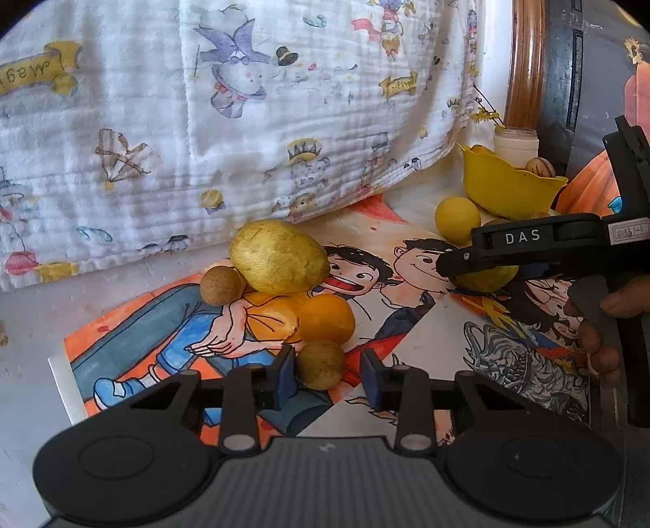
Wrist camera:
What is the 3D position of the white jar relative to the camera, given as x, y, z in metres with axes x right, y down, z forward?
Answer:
(0.297, -0.215, 0.373)
